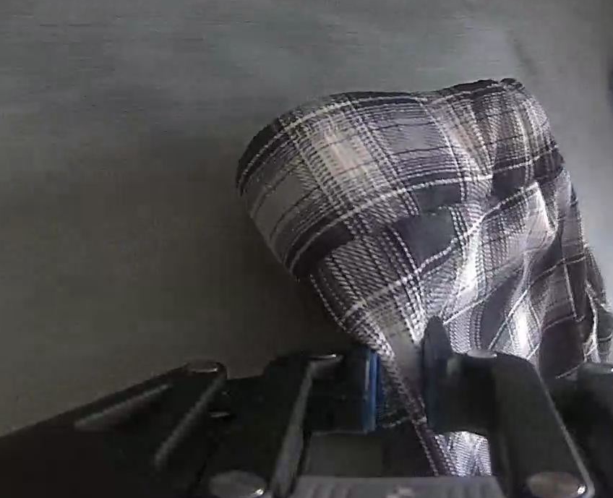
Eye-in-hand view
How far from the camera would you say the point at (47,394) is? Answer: 0.172 meters.
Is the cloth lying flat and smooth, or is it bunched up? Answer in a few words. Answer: Bunched up and creased
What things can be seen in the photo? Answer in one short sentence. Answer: A piece of checked fabric and a dark gripper are in view against a plain grey surface.
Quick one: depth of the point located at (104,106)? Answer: 0.189 meters.
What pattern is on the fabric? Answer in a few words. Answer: A plaid check pattern
